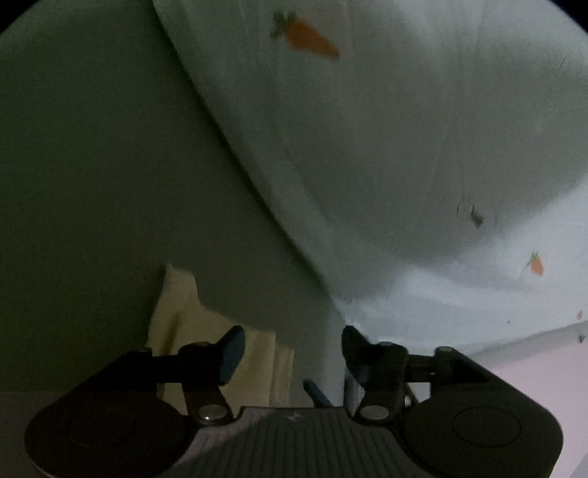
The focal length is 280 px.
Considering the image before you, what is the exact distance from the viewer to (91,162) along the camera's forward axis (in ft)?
0.481

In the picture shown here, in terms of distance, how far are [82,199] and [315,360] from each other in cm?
42.2

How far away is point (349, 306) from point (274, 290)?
27.6cm

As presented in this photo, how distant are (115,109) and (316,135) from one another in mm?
219

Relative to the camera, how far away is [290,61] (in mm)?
226

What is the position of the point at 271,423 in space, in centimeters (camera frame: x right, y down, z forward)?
(-0.6, 3.7, 5.6)

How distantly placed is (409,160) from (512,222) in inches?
8.02

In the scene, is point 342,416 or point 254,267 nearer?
point 342,416

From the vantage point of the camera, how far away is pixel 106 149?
0.158m

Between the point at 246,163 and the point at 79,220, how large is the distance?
0.778 feet

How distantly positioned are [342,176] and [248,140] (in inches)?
5.07

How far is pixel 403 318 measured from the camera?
0.613m

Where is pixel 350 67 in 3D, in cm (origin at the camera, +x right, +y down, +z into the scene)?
(5.5, -19.9, 22.3)

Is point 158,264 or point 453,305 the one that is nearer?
point 158,264

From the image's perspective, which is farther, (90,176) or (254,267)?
(254,267)

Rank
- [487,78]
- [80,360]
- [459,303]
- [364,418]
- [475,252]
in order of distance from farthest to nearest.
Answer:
[459,303] → [475,252] → [487,78] → [80,360] → [364,418]

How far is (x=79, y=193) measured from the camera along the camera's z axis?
0.138 m

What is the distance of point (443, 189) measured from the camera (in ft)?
1.040

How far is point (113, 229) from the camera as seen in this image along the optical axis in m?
0.164

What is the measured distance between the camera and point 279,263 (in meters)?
0.399

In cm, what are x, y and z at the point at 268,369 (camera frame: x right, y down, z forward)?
(-3.1, 11.9, 29.4)

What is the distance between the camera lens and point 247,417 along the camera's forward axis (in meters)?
0.058

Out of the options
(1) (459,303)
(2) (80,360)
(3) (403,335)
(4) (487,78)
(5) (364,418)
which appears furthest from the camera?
(3) (403,335)
